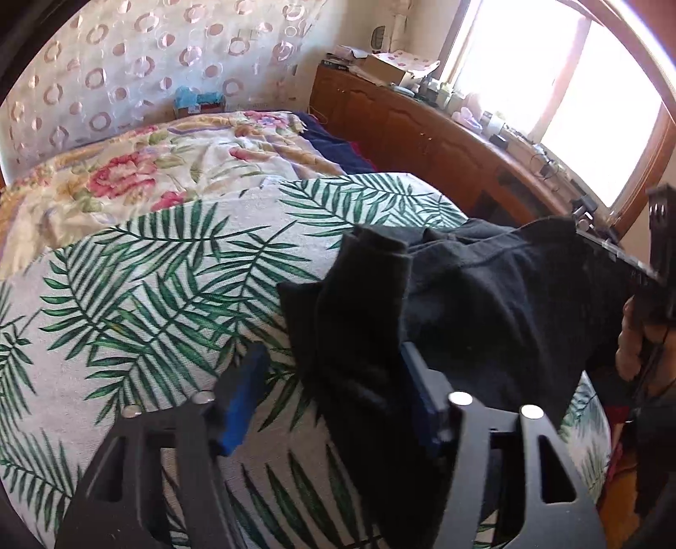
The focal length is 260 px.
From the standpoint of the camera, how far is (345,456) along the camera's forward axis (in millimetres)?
103

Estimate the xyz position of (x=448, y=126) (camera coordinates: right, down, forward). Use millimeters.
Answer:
(550, -750, 985)

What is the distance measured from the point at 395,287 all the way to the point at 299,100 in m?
2.060

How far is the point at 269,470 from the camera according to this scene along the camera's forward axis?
9.4 centimetres

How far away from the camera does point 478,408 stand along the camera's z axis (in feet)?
0.214

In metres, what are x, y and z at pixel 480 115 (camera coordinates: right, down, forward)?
(0.801, -0.912, 1.019)

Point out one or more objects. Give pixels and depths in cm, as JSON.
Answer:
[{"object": "black garment", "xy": [499, 321], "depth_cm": 12.8}, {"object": "palm-print cover", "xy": [140, 270], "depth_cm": 13.2}]

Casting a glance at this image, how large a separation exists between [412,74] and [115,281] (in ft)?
5.568

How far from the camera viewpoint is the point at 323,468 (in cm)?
10.0

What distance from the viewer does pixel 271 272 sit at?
158 mm

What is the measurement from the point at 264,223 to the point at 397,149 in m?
1.356

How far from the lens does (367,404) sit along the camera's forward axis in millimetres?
105

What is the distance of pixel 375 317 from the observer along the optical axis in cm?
10.9

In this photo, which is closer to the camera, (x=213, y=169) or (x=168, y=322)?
(x=168, y=322)

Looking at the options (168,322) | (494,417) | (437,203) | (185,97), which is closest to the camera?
(494,417)

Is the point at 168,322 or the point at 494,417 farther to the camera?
the point at 168,322

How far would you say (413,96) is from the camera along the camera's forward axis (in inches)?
45.71

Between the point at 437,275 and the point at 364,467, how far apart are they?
0.110 m
